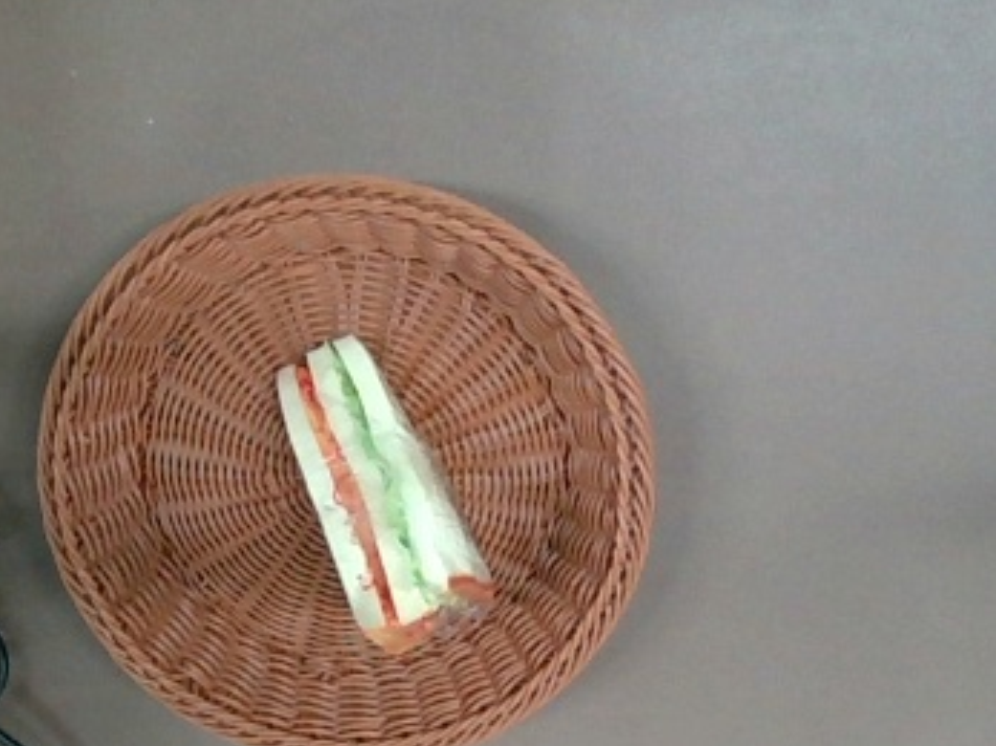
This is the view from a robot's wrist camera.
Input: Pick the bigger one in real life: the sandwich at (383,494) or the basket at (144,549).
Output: basket
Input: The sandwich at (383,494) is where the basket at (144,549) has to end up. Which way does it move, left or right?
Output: right
